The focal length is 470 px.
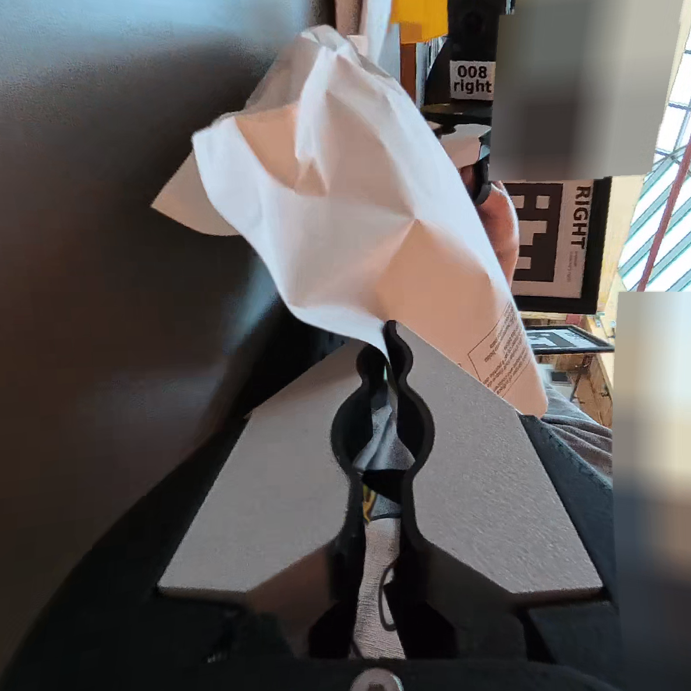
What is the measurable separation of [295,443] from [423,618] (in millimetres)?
219

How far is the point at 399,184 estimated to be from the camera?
0.141 metres

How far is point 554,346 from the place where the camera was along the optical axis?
97.5 centimetres

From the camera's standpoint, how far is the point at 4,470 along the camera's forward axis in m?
0.105

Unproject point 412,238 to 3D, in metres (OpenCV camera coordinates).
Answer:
(0.021, -0.032, 0.140)

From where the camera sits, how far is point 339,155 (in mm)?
138

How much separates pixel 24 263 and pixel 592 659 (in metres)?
0.125

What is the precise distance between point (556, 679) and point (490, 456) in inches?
1.54

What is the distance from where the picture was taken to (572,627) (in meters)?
0.055

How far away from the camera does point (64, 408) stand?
4.71 inches

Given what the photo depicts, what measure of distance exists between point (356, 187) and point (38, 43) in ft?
0.247

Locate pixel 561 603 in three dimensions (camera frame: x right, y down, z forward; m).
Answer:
(0.030, 0.035, 0.059)

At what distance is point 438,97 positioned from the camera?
0.924 meters

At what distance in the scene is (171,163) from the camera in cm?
15.9

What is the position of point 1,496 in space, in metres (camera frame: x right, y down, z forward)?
(-0.070, 0.032, 0.104)

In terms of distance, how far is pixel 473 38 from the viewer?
362 millimetres
